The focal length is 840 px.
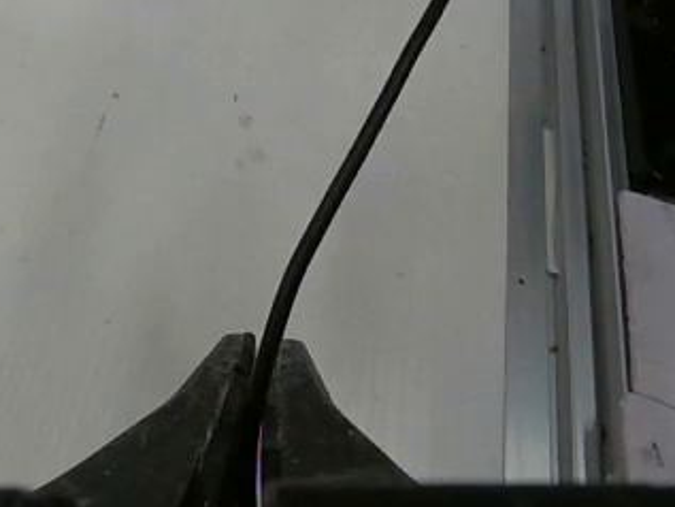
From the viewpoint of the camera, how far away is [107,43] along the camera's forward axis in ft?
1.023

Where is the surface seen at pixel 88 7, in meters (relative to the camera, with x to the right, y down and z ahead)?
(-0.096, -0.095, 0.318)

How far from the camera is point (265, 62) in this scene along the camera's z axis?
0.330 metres

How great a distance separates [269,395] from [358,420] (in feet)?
0.525

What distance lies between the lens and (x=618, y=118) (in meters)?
0.372

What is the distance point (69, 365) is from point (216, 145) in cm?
9.9

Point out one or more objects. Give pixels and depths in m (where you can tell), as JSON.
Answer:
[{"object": "thin black cord", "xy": [365, 145]}, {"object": "metal rail", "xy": [556, 171], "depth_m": 0.349}]

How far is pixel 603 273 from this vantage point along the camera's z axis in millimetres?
329

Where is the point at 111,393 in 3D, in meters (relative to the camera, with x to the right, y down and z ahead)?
(-0.068, 0.042, 0.246)

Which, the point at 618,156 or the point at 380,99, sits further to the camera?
the point at 618,156

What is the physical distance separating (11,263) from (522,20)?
254mm

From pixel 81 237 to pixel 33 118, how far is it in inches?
1.99

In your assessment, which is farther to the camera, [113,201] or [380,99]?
[380,99]

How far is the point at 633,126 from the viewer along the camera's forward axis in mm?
367

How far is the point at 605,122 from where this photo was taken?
367 millimetres

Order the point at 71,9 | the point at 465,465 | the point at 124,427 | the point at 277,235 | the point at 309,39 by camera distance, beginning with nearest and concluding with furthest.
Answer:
1. the point at 124,427
2. the point at 465,465
3. the point at 277,235
4. the point at 71,9
5. the point at 309,39

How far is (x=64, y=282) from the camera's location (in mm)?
259

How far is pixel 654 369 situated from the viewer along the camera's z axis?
310mm
